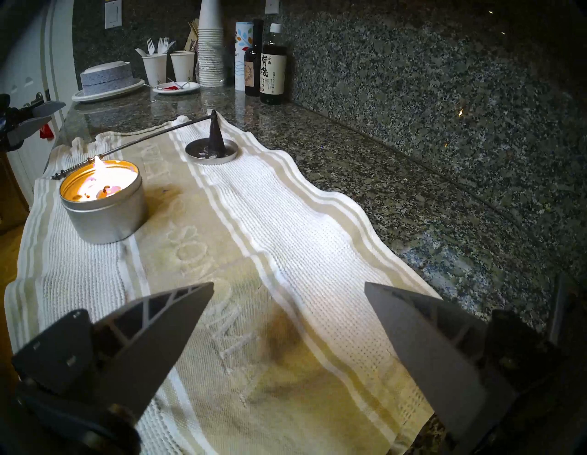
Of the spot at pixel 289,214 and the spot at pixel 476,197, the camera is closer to the spot at pixel 289,214.
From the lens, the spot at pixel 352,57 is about 44.5 cm away.
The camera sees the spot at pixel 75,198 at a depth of 17.9 cm.
